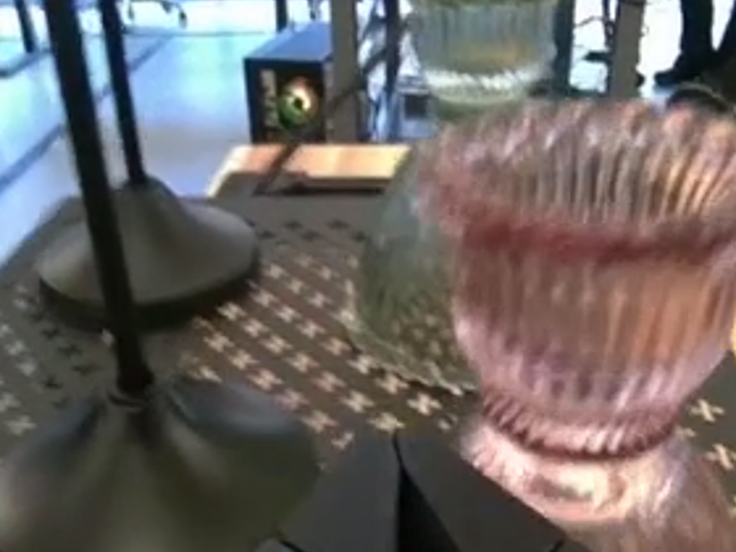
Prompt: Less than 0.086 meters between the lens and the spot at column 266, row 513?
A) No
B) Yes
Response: A) No

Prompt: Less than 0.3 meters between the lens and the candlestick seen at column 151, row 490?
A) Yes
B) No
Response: A) Yes

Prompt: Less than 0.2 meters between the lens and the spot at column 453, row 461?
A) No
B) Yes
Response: B) Yes

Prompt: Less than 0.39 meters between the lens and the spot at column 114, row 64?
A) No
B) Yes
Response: B) Yes

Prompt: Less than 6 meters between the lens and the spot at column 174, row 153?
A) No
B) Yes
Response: B) Yes

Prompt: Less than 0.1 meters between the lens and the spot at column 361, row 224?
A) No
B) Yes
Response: A) No

